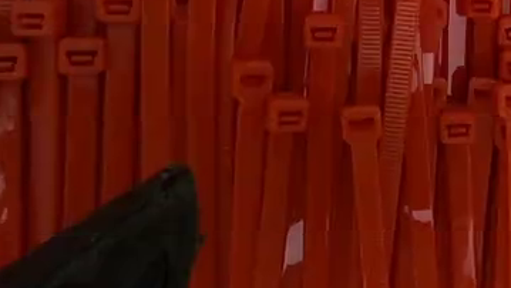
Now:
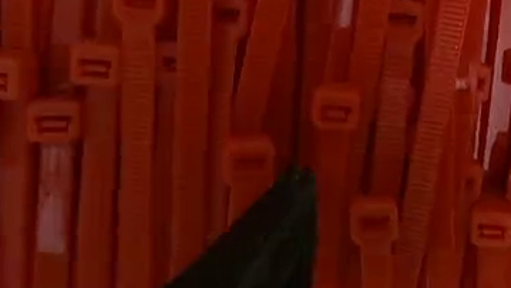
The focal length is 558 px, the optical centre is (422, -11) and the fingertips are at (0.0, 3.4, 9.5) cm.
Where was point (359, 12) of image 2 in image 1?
out of view
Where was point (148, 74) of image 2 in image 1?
[165, 10]
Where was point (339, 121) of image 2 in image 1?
[327, 40]
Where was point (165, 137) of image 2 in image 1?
[179, 65]
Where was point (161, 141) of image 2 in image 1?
[176, 68]
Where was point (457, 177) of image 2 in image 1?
[427, 85]
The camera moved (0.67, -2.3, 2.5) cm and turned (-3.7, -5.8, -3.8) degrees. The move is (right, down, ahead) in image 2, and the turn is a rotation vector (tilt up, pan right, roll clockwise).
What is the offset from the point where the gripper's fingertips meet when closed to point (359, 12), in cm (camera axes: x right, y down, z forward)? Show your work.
Match in image 1: out of view, so can't triangulate
Estimated depth ≈ 10.9 cm
Right of the camera = (x − centre x) × depth / focal length = (359 − 422) × 10.9 / 558 = -1.2 cm
Down from the camera = (y − centre y) × depth / focal length = (12 − (-11)) × 10.9 / 558 = 0.4 cm
Offset = (right, down, depth) − fingertips = (-1.2, 0.4, 10.9) − (0.0, 3.4, 9.5) = (-1.2, -3.0, 1.4) cm
If I closed now, would that point be between the fingertips? no
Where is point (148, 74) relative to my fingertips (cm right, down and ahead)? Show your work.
Match in image 1: (165, 10)
Lens distortion: small
With the camera's turn undone = (165, 10) rotated by (3.7, 5.8, 3.8) degrees = (231, -41)
Disparity in y = -41 − 74 = -115 px
Pixels from centre = -41 − (-11) = -30 px
Depth = (focal length × move down − pixels from centre × move ahead) / disparity = (558 × (-2.3) − (-30) × 2.5) / (-115) = (-1283.4 − (-75)) / (-115) = -1208.4 / (-115) = 10.5 cm
Right of the camera = (x − centre x) × depth / focal length = (148 − 422) × 10.5 / 558 = -5.2 cm
Down from the camera = (y − centre y) × depth / focal length = (74 − (-11)) × 10.5 / 558 = 1.6 cm
Offset = (right, down, depth) − fingertips = (-5.2, 1.6, 10.5) − (0.0, 3.4, 9.5) = (-5.2, -1.8, 1.0) cm
If I closed now, would that point be between the fingertips? no
